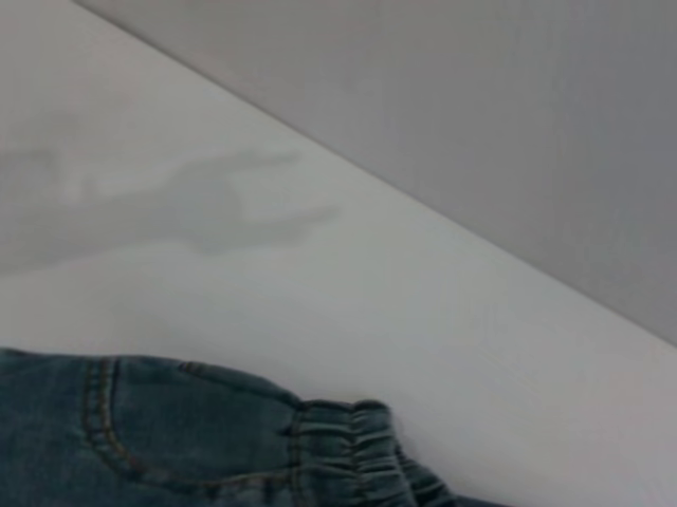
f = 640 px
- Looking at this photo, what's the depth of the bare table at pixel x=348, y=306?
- 348 mm from the camera.
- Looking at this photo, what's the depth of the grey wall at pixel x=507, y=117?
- It's 333 mm away.
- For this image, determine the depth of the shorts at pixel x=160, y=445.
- Close to 277 mm.
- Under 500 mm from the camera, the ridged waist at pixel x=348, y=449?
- Yes
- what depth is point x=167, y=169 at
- 433 mm from the camera.
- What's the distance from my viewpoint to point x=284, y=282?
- Close to 361 mm.
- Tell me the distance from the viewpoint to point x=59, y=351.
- Maybe 323 mm.
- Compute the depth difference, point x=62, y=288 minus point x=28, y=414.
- Depth difference is 64 mm.
